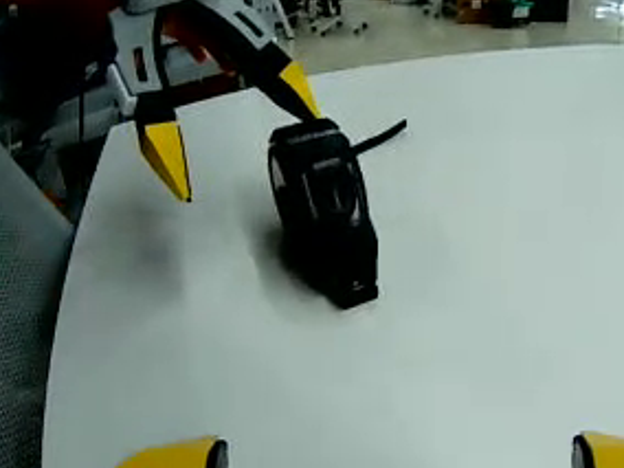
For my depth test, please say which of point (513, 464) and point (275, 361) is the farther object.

point (275, 361)

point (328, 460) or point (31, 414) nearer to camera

point (328, 460)

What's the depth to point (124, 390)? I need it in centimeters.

23.5 centimeters

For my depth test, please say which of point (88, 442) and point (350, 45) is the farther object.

point (350, 45)

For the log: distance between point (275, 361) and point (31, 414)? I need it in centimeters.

17.8 centimeters

